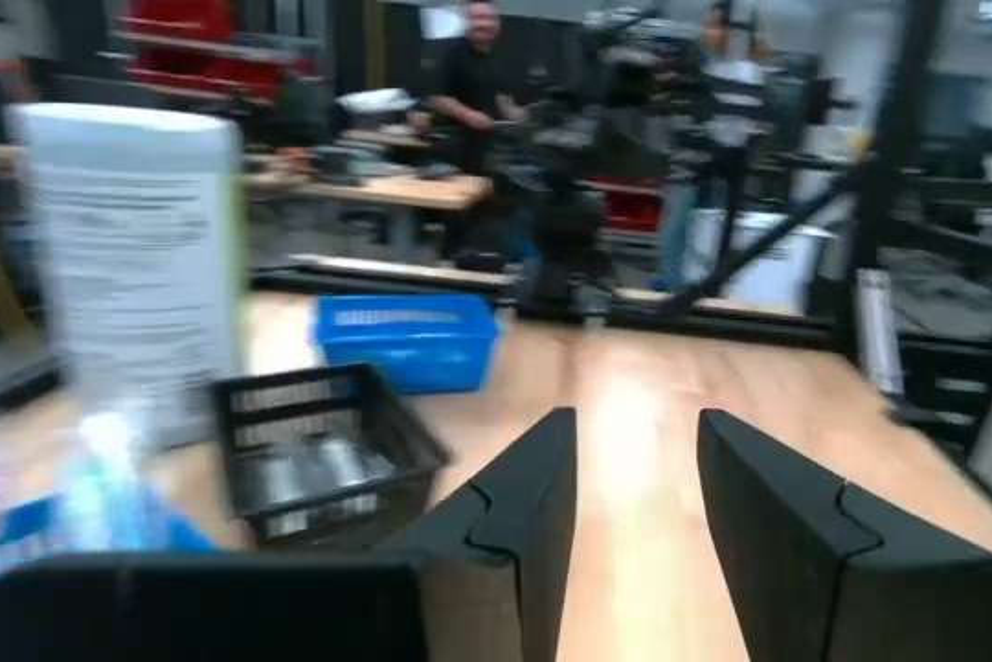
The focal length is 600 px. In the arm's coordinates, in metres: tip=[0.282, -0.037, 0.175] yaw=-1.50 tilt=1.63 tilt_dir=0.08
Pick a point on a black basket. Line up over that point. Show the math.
Black basket: at (281, 407)
Where the gripper would land: below the picture
Offset right in the picture ≈ -0.202 m
Offset up in the picture ≈ 0.278 m
Picture right, in the arm's axes = (cos(yaw), sin(yaw)) = (cos(-1.50), sin(-1.50)) = (0.071, -0.997)
Picture up, in the arm's axes = (-sin(yaw), cos(yaw)) = (0.997, 0.071)
Move = offset right × picture right + offset up × picture up = -0.202 × (0.071, -0.997) + 0.278 × (0.997, 0.071) = (0.263, 0.221) m
New position = tip + move = (0.282, -0.037) + (0.263, 0.221) = (0.545, 0.184) m
Distance to move = √(0.263² + 0.221²) = 0.344 m
Lined up already (within 0.02 m)? 0.344 ≥ 0.02, so no
